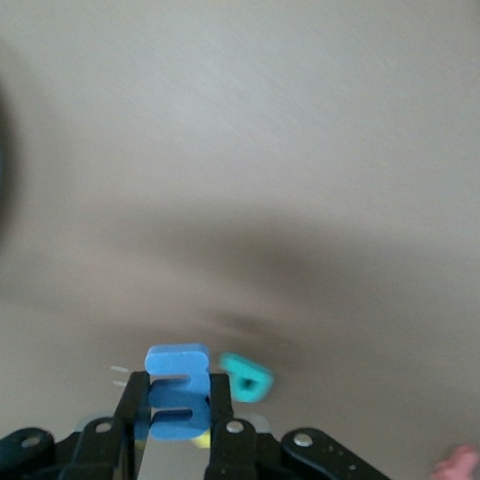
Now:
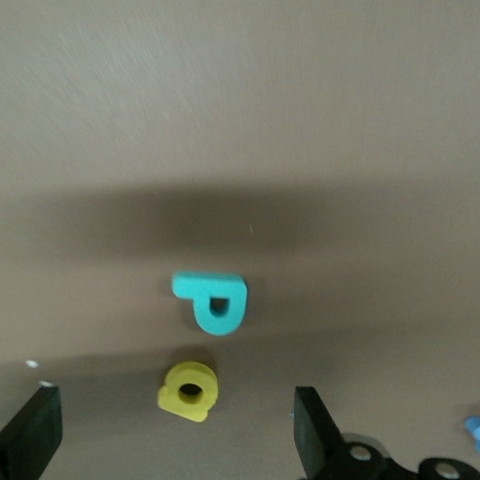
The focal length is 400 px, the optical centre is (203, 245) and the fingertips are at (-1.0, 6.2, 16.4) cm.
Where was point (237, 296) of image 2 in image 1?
[263, 383]
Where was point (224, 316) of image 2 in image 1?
[250, 391]
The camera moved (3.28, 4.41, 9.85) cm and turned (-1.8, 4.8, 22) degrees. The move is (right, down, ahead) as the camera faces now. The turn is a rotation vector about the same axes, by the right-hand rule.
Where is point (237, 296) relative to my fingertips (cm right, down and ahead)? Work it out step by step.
In image 1: (263, 383)
Lens distortion: small
Corrected for the turn = (263, 383) rotated by (1.8, -4.8, -22) degrees = (273, 342)
Shift in y = 342 - 296 = 46 px
Pixels from centre = 342 - 245 = 97 px
Depth = (focal length × move down - pixels from centre × move ahead) / shift = (400 × 4.41 - 97 × 9.85) / 46 = (1764 - 955.45) / 46 = 808.55 / 46 = 17.6 cm
Right of the camera = (x - centre x) × depth / focal length = (237 - 203) × 17.6 / 400 = 1.5 cm
Down from the camera = (y - centre y) × depth / focal length = (296 - 245) × 17.6 / 400 = 2.2 cm
Offset = (right, down, depth) - fingertips = (1.5, 2.2, 17.6) - (-1.0, 6.2, 16.4) = (2.5, -4.0, 1.2) cm
Would the fingertips close on that exact spot? no
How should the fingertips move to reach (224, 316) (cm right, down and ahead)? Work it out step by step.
In image 1: (250, 391)
Lens distortion: small
Corrected for the turn = (250, 391) rotated by (1.8, -4.8, -22) degrees = (264, 354)
Shift in x = 264 - 224 = 40 px
Pixels from centre = 264 - 203 = 61 px
Depth = (focal length × move right - pixels from centre × move ahead) / shift = (400 × 3.28 - 61 × 9.85) / 40 = (1312 - 600.85) / 40 = 711.15 / 40 = 17.8 cm
Right of the camera = (x - centre x) × depth / focal length = (224 - 203) × 17.8 / 400 = 0.9 cm
Down from the camera = (y - centre y) × depth / focal length = (316 - 245) × 17.8 / 400 = 3.2 cm
Offset = (right, down, depth) - fingertips = (0.9, 3.2, 17.8) - (-1.0, 6.2, 16.4) = (1.9, -3.0, 1.4) cm
Would the fingertips close on that exact spot? no
